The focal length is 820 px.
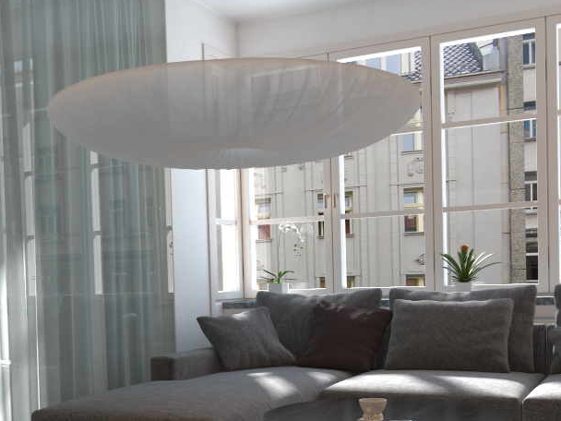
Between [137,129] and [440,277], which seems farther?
[440,277]

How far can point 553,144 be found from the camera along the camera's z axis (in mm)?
5088

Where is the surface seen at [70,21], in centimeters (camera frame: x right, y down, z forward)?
(-108, -96, 429)

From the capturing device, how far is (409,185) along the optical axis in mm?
62866

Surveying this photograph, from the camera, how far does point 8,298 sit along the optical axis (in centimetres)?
369

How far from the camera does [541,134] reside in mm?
5120

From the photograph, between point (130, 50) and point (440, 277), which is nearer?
point (130, 50)

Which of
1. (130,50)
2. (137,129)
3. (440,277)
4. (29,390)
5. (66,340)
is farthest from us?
(440,277)

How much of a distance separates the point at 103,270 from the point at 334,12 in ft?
8.22

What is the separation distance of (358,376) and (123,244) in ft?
4.90

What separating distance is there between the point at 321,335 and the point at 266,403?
123 cm

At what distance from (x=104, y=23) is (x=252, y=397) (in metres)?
2.26

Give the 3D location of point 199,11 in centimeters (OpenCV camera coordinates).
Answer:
(-54, -130, 556)

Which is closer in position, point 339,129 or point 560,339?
point 339,129

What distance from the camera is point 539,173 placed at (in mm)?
5108

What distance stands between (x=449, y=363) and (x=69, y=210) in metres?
2.15

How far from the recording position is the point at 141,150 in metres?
3.14

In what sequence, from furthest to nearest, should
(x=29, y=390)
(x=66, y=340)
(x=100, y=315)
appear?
(x=100, y=315)
(x=66, y=340)
(x=29, y=390)

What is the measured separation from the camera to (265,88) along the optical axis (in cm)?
267

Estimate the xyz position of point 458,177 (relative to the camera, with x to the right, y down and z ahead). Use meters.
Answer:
(12.85, -2.27, 61.03)

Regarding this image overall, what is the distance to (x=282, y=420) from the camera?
2710mm

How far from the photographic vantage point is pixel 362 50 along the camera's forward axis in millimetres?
5625

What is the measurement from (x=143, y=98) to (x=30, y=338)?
1631 mm
